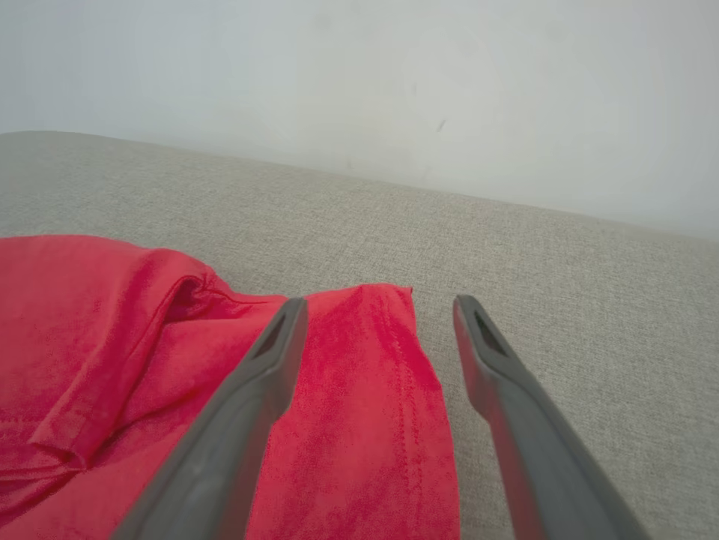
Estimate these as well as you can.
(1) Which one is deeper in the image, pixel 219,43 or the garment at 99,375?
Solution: Pixel 219,43.
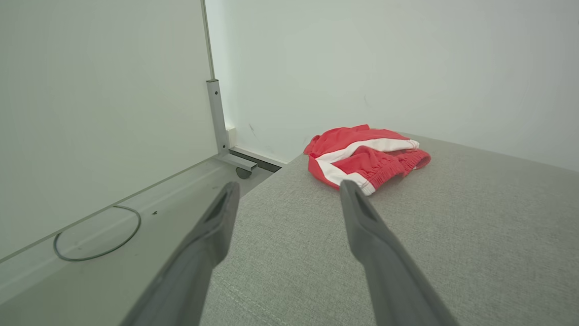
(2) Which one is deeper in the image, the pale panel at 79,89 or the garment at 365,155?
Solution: The pale panel.
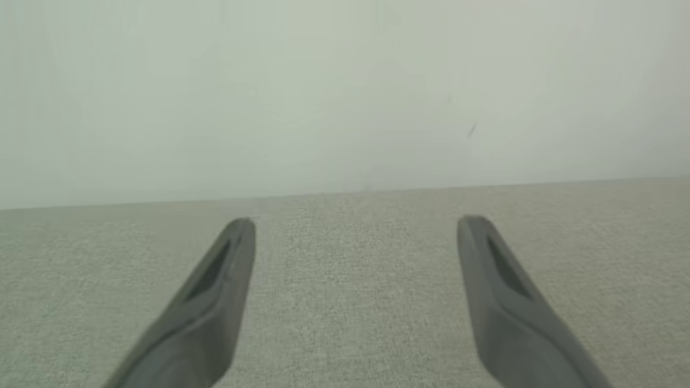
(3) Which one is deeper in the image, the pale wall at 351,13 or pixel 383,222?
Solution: The pale wall at 351,13.
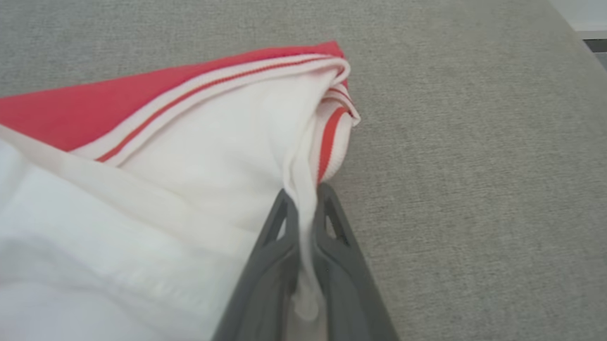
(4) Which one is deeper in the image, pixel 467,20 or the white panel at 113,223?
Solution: Pixel 467,20.
